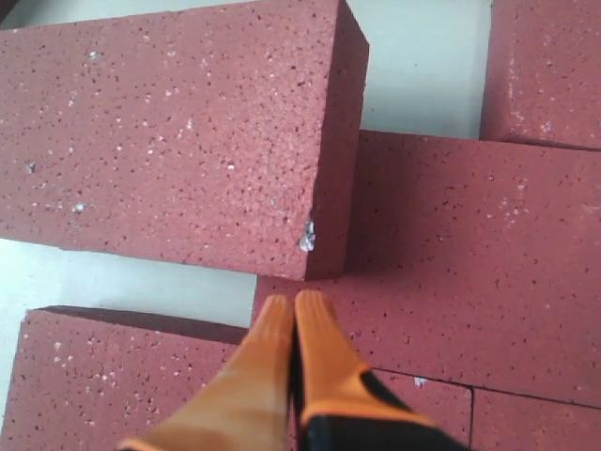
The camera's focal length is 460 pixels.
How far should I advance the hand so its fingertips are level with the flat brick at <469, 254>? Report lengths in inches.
4.1
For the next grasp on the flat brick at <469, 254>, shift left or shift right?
right
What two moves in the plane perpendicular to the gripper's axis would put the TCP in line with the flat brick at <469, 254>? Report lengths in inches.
right 3.4; down 1.2
